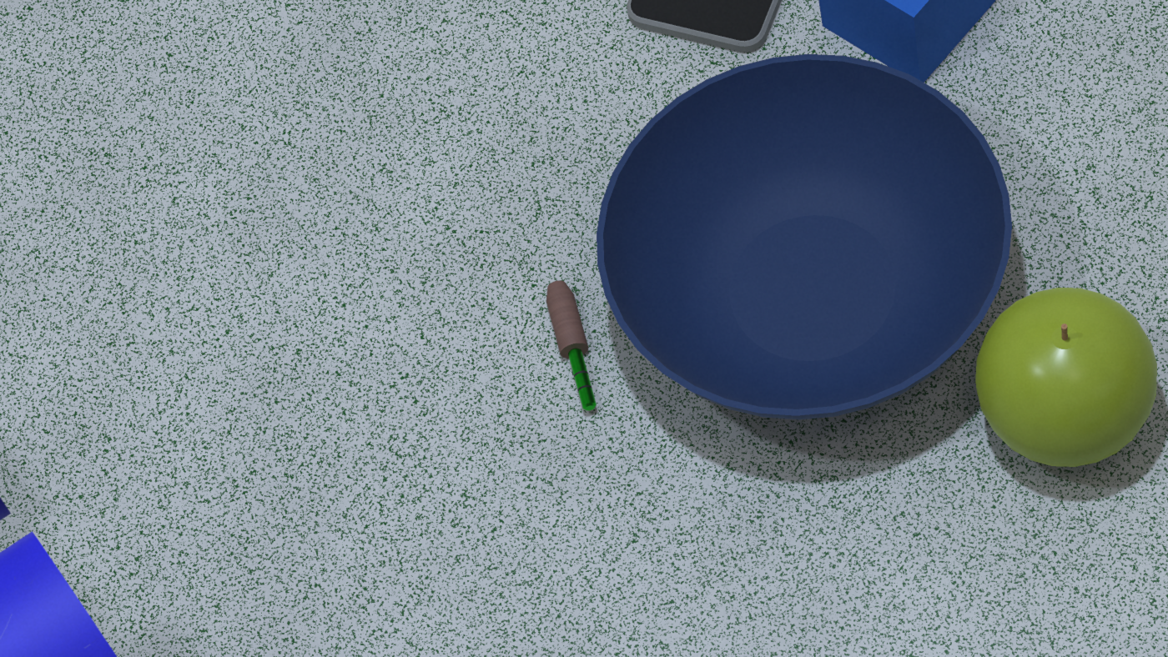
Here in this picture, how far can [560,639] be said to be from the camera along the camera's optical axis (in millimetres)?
1489

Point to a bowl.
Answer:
(804, 236)

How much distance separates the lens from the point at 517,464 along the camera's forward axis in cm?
153.1

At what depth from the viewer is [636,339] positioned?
1.489m

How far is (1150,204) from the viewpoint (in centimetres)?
154.9

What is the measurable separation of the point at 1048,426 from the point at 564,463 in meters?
0.219

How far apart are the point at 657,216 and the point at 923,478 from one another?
0.555ft

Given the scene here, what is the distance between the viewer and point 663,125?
154.3 cm

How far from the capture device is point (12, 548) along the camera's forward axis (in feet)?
3.741

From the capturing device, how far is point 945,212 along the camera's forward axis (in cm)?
153.9

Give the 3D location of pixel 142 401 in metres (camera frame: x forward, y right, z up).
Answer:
(1.573, -0.200, -0.033)

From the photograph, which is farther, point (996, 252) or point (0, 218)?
point (0, 218)

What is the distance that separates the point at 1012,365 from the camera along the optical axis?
4.752ft

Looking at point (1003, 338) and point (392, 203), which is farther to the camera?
point (392, 203)

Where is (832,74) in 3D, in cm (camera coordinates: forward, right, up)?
(154.7, 11.0, 11.3)

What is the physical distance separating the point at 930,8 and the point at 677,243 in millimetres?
154

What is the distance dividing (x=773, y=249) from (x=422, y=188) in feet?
0.554
